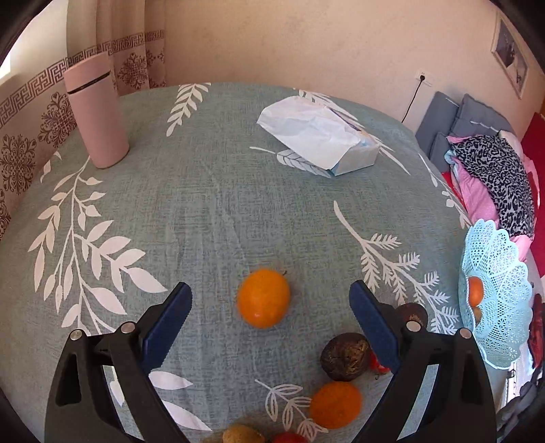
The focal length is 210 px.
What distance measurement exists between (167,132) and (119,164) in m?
0.089

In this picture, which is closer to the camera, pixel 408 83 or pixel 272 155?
pixel 272 155

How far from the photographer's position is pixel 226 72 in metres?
0.841

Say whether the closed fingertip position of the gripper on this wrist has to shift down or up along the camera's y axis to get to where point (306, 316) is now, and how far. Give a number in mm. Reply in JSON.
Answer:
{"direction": "down", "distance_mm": 41}

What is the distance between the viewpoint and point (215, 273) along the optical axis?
17.1 cm

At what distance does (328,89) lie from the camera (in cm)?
97.5

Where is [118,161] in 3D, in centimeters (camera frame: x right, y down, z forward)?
(-21.7, -9.1, 23.2)

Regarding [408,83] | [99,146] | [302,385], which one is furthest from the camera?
[408,83]

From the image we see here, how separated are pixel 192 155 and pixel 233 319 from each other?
201 mm

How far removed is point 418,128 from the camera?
1169 millimetres

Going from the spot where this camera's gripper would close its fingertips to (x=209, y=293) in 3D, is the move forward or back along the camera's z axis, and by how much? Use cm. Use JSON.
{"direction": "forward", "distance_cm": 2.9}

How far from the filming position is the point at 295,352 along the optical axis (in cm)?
14.2

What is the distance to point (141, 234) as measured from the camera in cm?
17.7

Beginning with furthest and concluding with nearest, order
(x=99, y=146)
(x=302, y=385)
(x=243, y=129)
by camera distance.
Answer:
(x=243, y=129) > (x=99, y=146) > (x=302, y=385)

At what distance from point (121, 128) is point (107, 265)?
193mm

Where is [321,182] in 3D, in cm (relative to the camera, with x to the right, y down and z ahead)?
(6.3, -5.2, 24.9)

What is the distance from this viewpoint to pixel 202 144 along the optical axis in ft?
0.858

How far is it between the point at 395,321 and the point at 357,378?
10.9 cm

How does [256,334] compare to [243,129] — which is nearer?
[256,334]

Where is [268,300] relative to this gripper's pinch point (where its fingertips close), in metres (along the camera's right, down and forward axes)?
(-0.001, 0.016, 0.005)

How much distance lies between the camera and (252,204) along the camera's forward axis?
0.215 metres

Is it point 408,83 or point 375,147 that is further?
point 408,83

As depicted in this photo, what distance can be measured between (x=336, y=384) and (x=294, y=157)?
259 millimetres

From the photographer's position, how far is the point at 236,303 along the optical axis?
15.9cm

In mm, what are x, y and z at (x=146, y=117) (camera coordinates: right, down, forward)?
(-217, -189, 288)

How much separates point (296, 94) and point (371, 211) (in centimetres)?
28.2

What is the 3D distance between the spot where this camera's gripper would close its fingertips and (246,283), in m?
0.023
